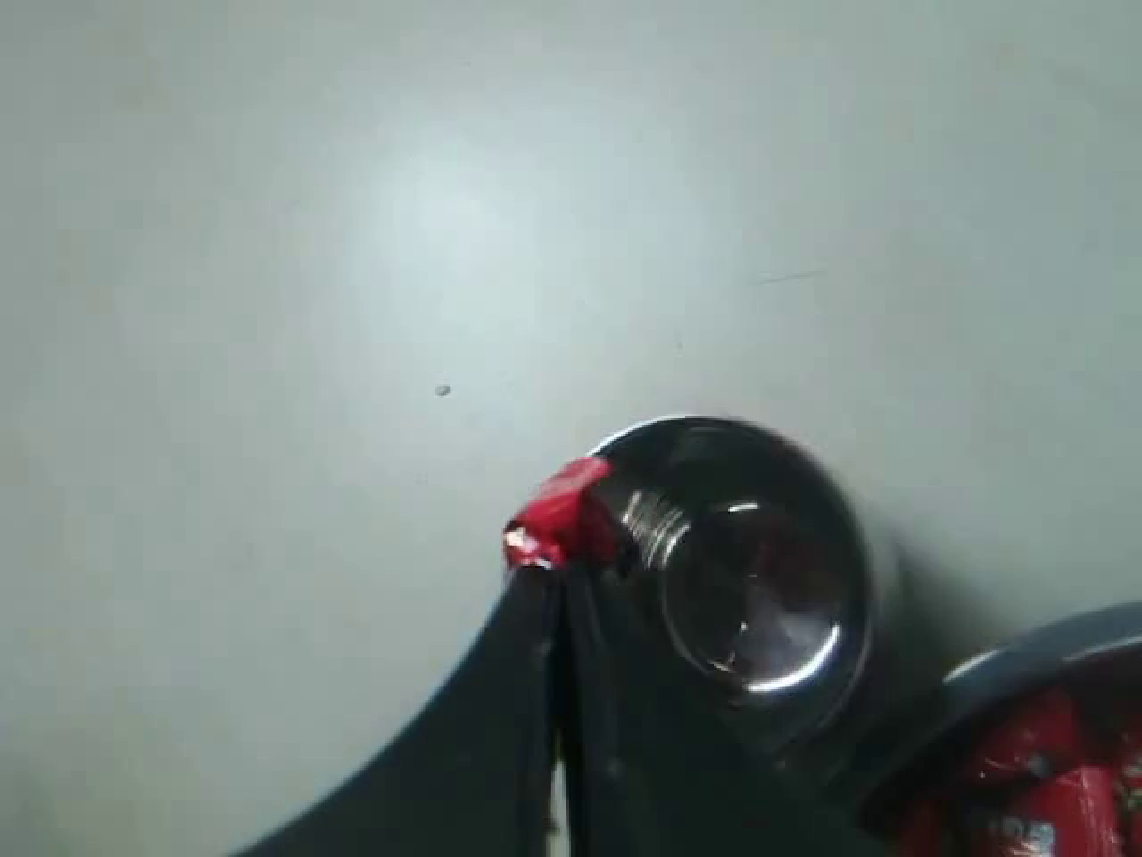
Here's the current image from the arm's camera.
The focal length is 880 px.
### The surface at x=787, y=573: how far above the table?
Its height is 28 mm.

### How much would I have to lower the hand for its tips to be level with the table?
I'd estimate 126 mm.

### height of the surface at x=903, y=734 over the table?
It's 38 mm up.

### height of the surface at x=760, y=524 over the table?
Its height is 31 mm.

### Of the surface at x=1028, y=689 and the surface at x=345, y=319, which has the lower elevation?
It's the surface at x=345, y=319.

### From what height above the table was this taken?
The camera is at 242 mm.

